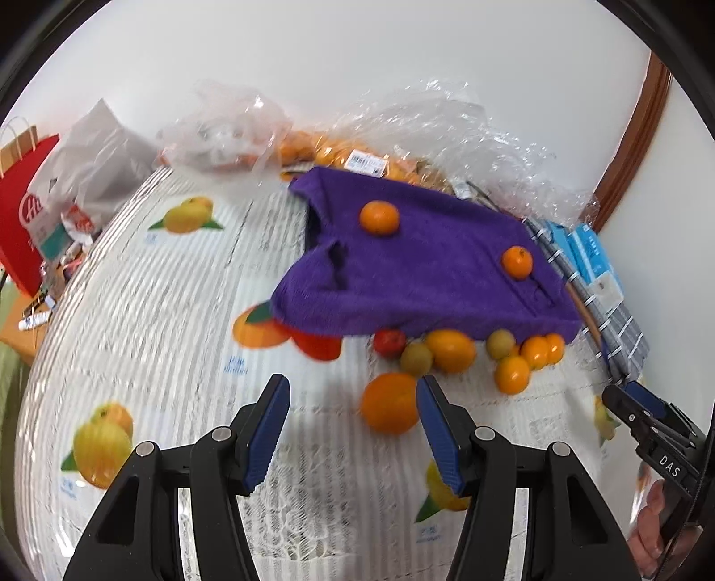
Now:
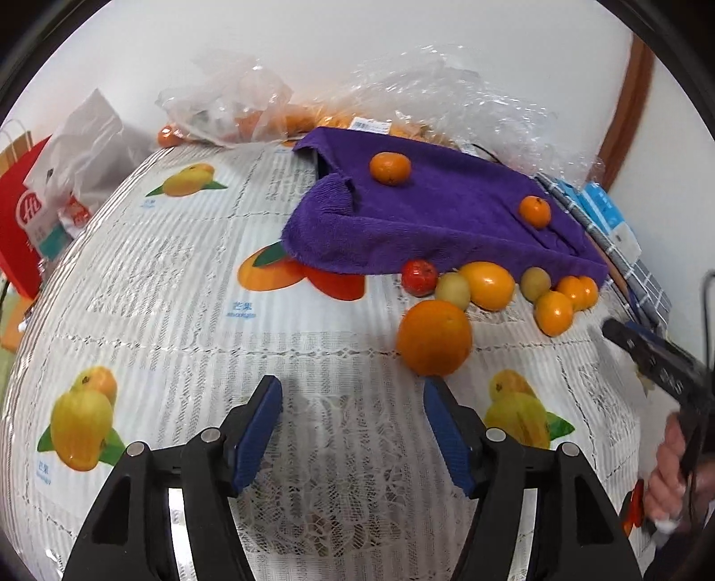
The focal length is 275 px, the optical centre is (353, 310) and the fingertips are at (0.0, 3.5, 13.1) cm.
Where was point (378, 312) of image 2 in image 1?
[350, 373]
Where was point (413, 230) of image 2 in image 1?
[385, 307]
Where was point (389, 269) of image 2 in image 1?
[364, 333]
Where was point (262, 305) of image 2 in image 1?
[253, 362]
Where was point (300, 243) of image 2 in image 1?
[287, 309]
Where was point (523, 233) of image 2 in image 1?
[501, 285]
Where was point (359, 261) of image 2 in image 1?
[337, 327]
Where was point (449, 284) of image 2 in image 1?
[413, 354]
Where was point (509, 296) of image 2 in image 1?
[470, 359]
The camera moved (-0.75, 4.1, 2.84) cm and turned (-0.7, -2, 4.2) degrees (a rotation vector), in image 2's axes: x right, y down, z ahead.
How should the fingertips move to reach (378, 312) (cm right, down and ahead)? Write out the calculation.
In image 1: (350, 373)
Lens distortion: small
With the camera's turn undone = (350, 373) rotated by (0.7, 2, -4.2) degrees = (364, 369)
Parallax in y = 369 - 312 = 57 px
Pixels from centre = 369 - 310 = 59 px
Depth = (focal length * move down - pixels from centre * move ahead) / parallax = (275 * 4.1 - 59 * 2.84) / 57 = (1127.5 - 167.56) / 57 = 959.94 / 57 = 16.8 cm
Right of the camera = (x - centre x) * depth / focal length = (378 - 353) * 16.8 / 275 = 1.5 cm
Down from the camera = (y - centre y) * depth / focal length = (312 - 310) * 16.8 / 275 = 0.1 cm
Offset = (right, down, depth) - fingertips = (1.5, 0.1, 16.8) - (0.0, 3.5, 13.1) = (1.5, -3.4, 3.7) cm
Between the fingers? no
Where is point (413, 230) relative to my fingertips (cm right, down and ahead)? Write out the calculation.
In image 1: (385, 307)
Lens distortion: small
With the camera's turn undone = (385, 307) rotated by (0.7, 2, -4.2) degrees = (394, 301)
Parallax in y = 301 - 230 = 71 px
Pixels from centre = 301 - 310 = -9 px
Depth = (focal length * move down - pixels from centre * move ahead) / parallax = (275 * 4.1 - (-9) * 2.84) / 71 = (1127.5 - (-25.56)) / 71 = 1153.06 / 71 = 16.2 cm
Right of the camera ~ 3.7 cm
Down from the camera ~ -4.9 cm
Offset = (right, down, depth) - fingertips = (3.7, -4.9, 16.2) - (0.0, 3.5, 13.1) = (3.7, -8.4, 3.1) cm
Between the fingers? no
